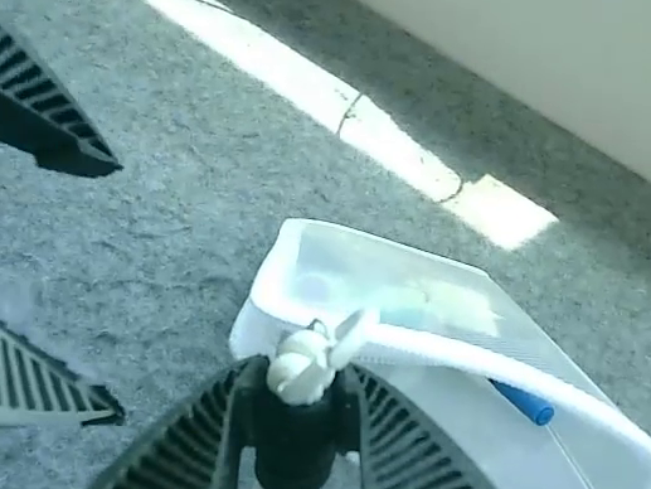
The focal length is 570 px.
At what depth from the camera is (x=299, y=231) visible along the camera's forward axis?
0.33 metres

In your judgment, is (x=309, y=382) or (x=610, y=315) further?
(x=610, y=315)

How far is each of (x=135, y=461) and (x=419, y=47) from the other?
0.45 m

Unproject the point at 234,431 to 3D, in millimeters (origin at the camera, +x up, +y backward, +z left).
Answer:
(-35, -105, 17)

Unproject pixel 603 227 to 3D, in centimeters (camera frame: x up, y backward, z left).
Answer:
(1.2, -41.5, -20.4)

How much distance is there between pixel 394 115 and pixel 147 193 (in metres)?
0.19

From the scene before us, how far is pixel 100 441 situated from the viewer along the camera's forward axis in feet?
0.80

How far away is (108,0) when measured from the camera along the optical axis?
0.41 meters

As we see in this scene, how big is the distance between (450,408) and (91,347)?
17.9 centimetres

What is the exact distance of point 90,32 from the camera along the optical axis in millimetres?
384

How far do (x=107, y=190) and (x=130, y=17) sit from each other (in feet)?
0.51

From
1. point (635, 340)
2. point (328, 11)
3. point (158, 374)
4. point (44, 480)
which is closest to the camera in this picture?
point (44, 480)

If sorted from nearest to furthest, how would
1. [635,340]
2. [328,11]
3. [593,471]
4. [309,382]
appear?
[309,382] < [593,471] < [635,340] < [328,11]

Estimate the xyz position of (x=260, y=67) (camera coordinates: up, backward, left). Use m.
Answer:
(0.126, -0.411, 0.047)

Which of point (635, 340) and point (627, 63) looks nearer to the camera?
point (635, 340)

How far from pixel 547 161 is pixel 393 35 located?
16.3 centimetres

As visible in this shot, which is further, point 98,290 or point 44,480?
point 98,290

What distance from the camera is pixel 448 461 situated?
8.9 cm

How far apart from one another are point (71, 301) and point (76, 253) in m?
0.03

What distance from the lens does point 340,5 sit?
0.48m

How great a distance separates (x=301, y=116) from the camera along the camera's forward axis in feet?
1.29

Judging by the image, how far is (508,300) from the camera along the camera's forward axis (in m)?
0.35

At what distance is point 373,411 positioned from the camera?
105 mm
